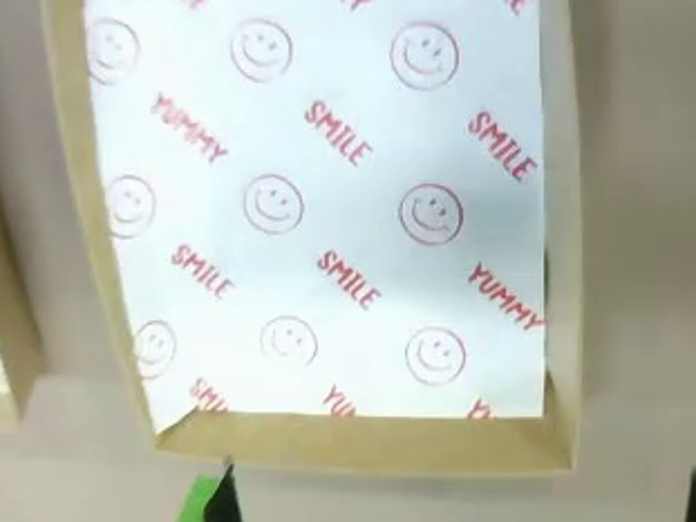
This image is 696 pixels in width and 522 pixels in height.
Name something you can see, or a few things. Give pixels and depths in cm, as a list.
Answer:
- empty lined box [336,191]: 22.4 cm

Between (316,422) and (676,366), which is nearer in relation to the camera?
(676,366)

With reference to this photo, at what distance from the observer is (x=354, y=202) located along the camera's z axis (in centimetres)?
22.4

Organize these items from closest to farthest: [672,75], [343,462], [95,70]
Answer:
[672,75], [95,70], [343,462]

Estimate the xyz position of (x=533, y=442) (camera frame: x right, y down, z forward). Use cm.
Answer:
(5.2, 5.2, 22.2)

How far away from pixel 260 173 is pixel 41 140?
78 millimetres

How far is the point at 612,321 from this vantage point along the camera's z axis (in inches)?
8.58

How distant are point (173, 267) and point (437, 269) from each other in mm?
79

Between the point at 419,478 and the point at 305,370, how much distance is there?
5.2cm

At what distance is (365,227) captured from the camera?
8.92 inches

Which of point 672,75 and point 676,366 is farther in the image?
point 676,366

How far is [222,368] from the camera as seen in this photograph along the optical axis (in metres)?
0.25

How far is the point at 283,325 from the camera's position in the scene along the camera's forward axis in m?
0.25

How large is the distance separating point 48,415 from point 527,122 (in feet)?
0.69

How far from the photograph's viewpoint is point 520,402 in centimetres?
23.0

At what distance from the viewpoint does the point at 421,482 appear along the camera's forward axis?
0.26 m

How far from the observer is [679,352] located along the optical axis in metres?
0.22

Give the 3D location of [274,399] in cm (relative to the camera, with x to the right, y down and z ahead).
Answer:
(-2.4, 4.4, 25.4)
